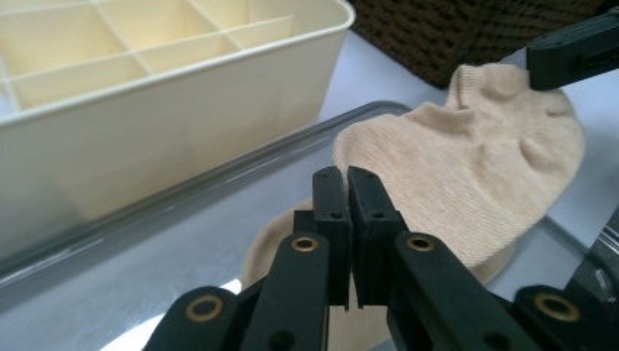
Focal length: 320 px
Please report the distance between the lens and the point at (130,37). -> 22.7 cm
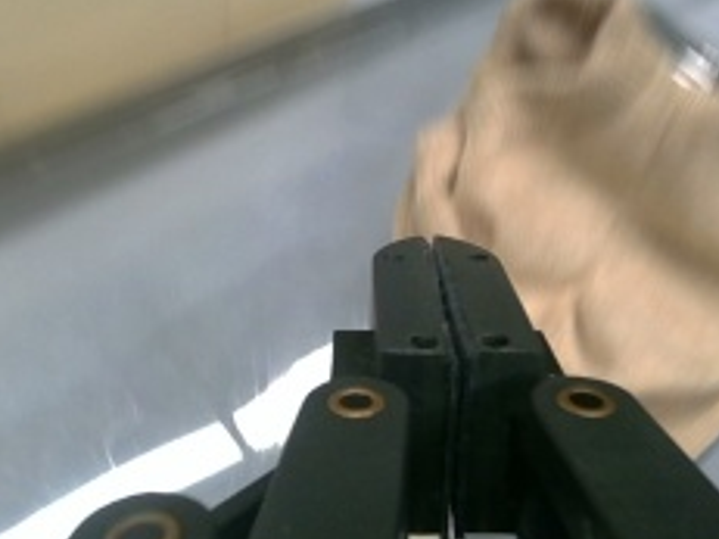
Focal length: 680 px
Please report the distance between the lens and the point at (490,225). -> 13.0 cm
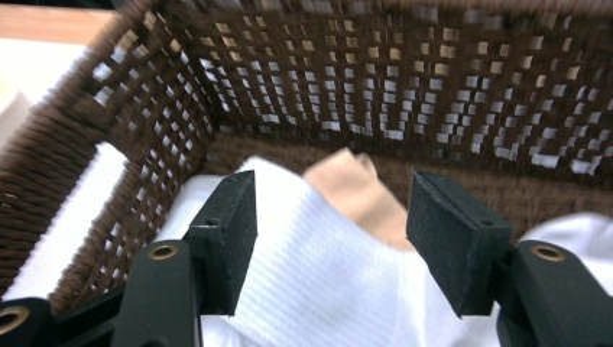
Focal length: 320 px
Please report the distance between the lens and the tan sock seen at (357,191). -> 19.7 cm
